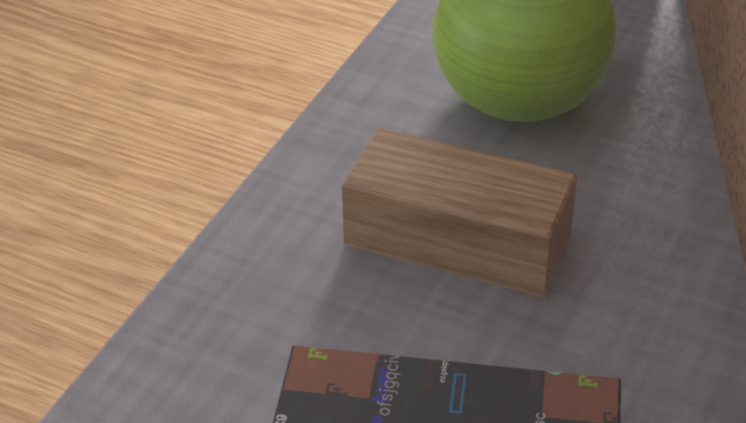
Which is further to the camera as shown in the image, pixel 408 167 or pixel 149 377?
pixel 408 167

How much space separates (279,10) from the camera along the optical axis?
183.2 cm

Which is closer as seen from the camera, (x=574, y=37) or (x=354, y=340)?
(x=354, y=340)

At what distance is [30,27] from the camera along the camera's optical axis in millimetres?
1808

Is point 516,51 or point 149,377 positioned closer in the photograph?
point 149,377

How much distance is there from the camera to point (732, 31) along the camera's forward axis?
45.6cm

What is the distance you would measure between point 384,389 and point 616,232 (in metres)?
0.124

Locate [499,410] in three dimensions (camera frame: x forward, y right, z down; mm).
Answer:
(348, 31, 49)

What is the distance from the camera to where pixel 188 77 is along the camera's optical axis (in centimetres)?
172.4

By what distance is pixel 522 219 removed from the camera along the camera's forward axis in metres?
0.411

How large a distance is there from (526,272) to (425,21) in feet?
0.488

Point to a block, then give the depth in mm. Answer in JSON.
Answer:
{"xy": [459, 211], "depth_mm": 414}

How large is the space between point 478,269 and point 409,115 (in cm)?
8.5

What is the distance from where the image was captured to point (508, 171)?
427 millimetres

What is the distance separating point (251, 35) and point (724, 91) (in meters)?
1.364

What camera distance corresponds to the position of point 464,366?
35.9 centimetres

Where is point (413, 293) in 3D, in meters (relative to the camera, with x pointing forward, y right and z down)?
(0.425, 0.012, 0.025)

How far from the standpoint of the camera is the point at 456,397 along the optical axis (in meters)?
0.351
